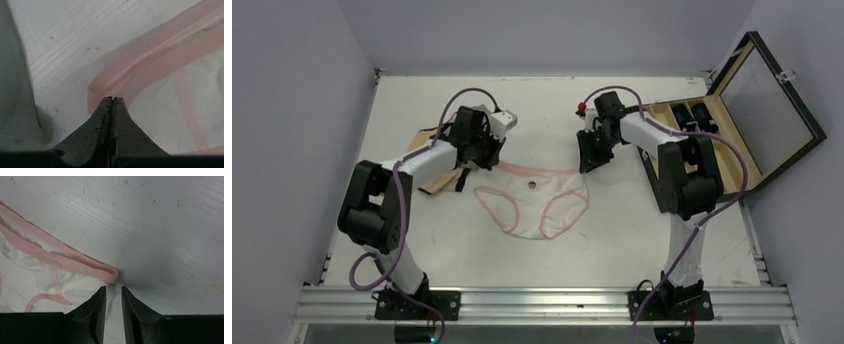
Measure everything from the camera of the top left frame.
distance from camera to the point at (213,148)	7.8 in
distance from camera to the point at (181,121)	7.7 in
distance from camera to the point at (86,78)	7.5 in
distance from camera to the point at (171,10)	7.0 in
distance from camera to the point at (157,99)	7.6 in
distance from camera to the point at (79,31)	7.2 in
